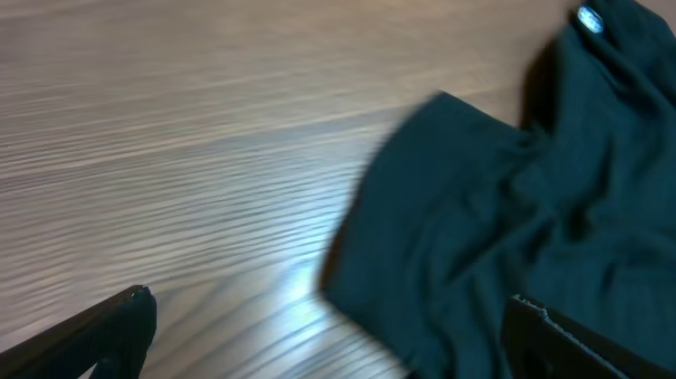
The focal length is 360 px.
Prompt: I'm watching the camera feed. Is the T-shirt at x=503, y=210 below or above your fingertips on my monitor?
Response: Above

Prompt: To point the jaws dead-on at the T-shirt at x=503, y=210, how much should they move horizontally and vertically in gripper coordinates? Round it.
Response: 0.13 m right, then 0.07 m down

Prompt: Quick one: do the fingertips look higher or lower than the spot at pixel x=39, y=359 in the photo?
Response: Higher

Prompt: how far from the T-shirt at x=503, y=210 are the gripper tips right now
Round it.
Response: Approximately 0.21 m

